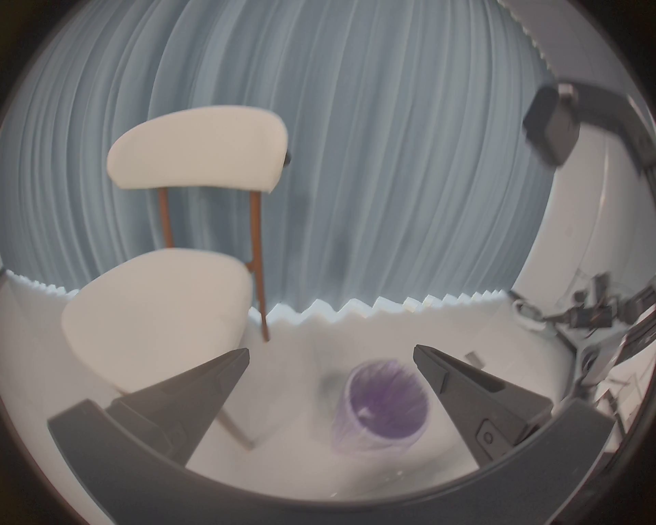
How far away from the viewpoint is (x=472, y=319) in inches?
40.06

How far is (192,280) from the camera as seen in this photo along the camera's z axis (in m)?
0.295

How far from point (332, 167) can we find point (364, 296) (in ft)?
2.157

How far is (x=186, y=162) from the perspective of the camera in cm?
31.6

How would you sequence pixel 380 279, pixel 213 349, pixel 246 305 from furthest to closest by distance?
pixel 380 279 > pixel 246 305 > pixel 213 349

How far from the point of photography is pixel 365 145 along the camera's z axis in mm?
559

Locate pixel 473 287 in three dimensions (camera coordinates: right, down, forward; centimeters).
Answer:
(115.0, 19.4, 114.9)

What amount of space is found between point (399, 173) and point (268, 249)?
62.2cm

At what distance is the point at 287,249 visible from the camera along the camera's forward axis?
0.698m

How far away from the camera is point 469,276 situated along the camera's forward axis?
3.496 ft

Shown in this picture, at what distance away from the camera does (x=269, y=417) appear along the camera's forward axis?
0.431 meters

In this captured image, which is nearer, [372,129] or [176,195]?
[176,195]

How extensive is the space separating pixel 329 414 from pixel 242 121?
840 millimetres

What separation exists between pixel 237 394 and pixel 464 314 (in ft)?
4.702

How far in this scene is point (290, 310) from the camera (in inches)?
32.04

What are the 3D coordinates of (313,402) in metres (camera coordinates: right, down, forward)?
(-0.051, 0.475, 0.507)

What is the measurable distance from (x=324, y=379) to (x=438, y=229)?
2.877ft

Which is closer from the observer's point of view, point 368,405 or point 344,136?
point 368,405

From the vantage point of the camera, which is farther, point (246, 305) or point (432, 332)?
point (432, 332)

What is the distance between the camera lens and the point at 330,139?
20.19 inches

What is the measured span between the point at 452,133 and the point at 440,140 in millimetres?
86

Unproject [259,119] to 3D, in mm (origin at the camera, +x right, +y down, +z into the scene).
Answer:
(-135, -284, 274)

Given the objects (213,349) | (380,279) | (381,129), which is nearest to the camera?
(213,349)
